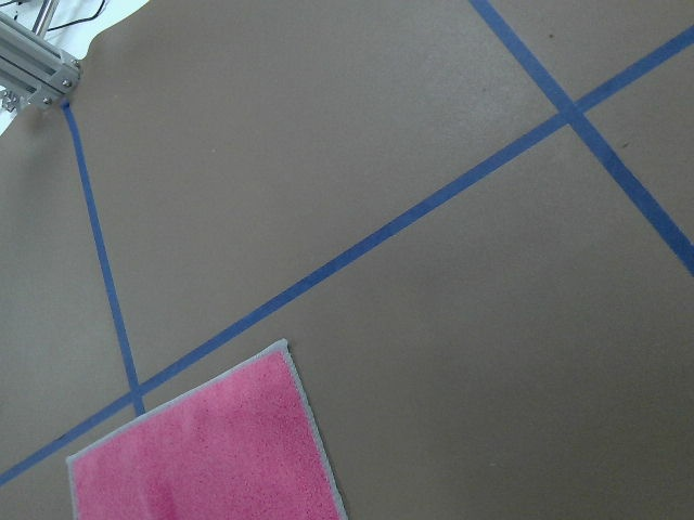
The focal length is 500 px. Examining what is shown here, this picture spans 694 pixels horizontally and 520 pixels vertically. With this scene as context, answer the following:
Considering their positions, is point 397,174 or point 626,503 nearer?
point 626,503

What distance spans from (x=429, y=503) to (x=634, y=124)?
26.2 cm

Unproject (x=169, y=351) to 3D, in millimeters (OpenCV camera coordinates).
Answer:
(-149, 78, 419)

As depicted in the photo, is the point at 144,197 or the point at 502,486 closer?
the point at 502,486

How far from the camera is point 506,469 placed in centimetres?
28.8

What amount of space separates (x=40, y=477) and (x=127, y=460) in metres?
0.111

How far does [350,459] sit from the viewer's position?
329 millimetres

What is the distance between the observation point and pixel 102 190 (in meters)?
0.509

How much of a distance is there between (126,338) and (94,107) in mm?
270

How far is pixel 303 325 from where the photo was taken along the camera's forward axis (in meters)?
0.370

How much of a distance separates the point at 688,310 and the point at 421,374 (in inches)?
6.05

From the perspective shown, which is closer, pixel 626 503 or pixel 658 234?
pixel 626 503

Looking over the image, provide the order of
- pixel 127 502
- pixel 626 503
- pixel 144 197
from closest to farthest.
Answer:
pixel 626 503, pixel 127 502, pixel 144 197

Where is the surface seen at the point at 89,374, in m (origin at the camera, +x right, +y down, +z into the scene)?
(-0.233, 0.105, 0.452)

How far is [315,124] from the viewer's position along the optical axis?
0.411 metres

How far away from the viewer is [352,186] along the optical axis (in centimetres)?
38.0

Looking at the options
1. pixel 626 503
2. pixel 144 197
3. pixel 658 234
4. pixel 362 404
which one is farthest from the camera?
pixel 144 197

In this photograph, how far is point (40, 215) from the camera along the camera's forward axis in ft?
1.782

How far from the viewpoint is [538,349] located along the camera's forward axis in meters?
0.296

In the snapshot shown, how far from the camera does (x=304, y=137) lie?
41.2 cm

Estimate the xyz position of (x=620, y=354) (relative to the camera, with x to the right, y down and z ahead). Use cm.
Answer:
(15.2, 5.4, 27.7)

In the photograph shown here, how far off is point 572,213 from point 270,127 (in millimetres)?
254

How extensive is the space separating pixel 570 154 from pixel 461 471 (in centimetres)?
20.7
